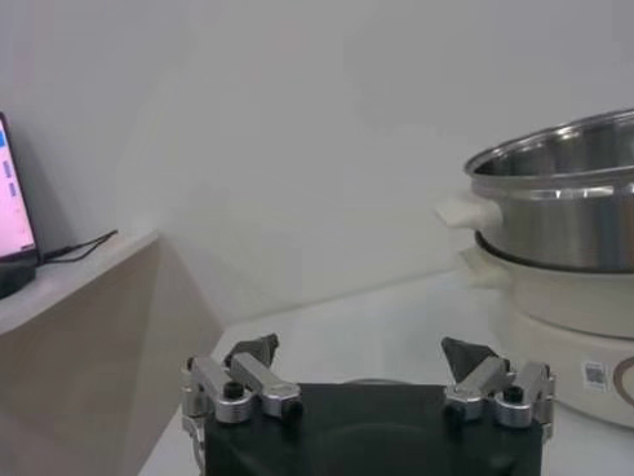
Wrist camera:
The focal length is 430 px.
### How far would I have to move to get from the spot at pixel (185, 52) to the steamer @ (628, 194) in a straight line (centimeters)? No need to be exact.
About 65 cm apart.

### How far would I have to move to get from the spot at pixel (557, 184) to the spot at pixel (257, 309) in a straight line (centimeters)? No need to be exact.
About 60 cm apart.

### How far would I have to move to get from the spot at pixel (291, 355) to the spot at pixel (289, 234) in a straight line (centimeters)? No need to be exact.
About 21 cm apart.

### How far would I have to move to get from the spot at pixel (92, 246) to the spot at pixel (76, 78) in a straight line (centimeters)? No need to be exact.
About 28 cm apart.

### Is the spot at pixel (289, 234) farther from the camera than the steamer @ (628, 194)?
Yes

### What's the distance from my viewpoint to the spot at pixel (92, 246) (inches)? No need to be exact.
29 in from the camera.

